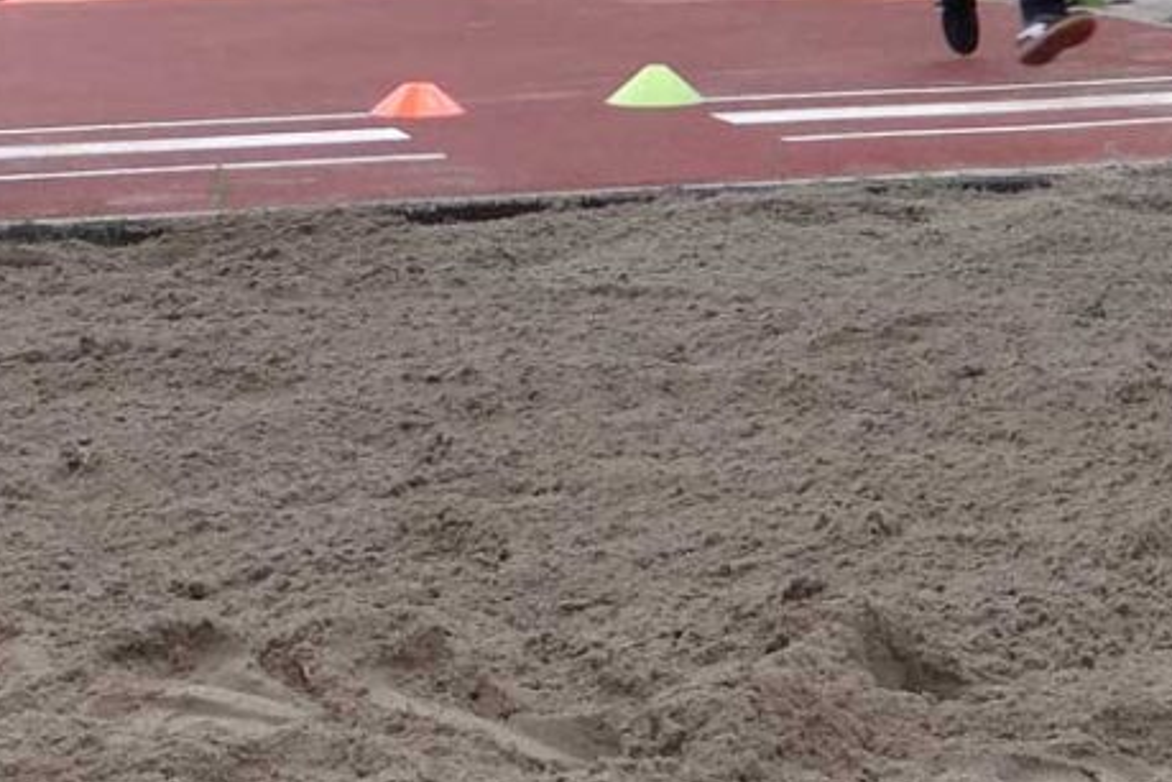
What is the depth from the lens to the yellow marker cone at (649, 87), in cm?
901.6
